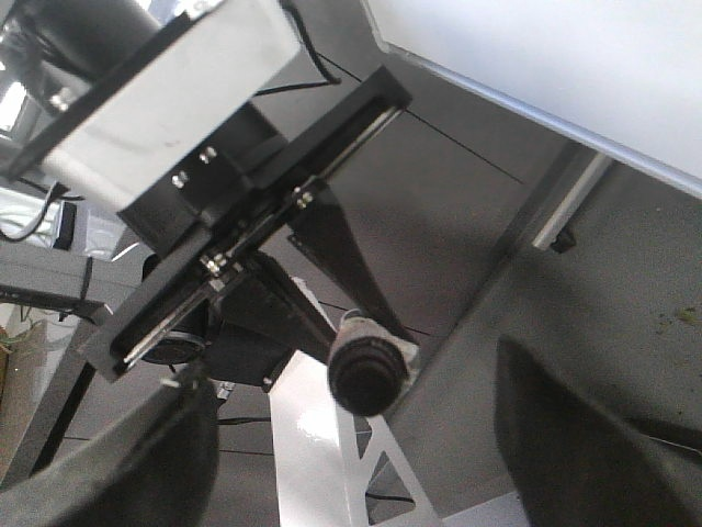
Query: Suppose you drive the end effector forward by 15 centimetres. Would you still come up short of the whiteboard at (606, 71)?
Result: yep
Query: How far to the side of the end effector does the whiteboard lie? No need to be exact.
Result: right: 18 centimetres
